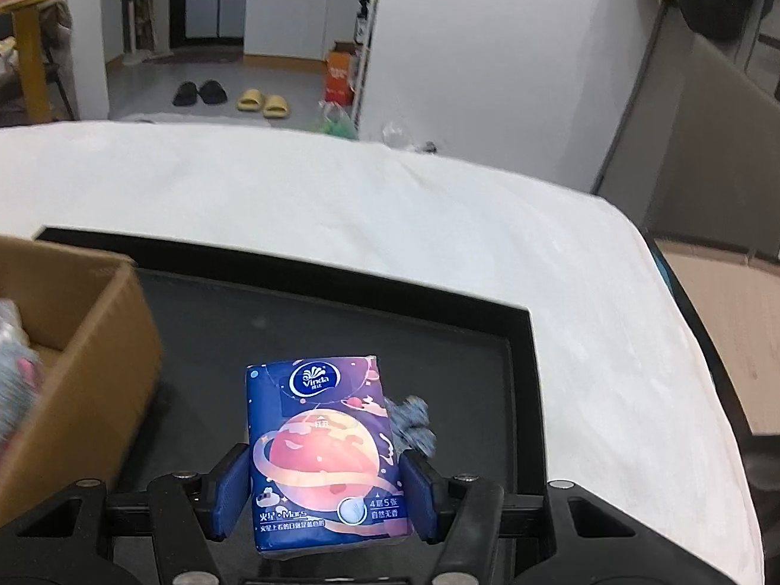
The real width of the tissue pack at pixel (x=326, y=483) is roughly 4.2 cm.
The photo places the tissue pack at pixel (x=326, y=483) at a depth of 12.2 cm.
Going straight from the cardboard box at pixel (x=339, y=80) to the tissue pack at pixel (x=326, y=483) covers 210.7 cm.
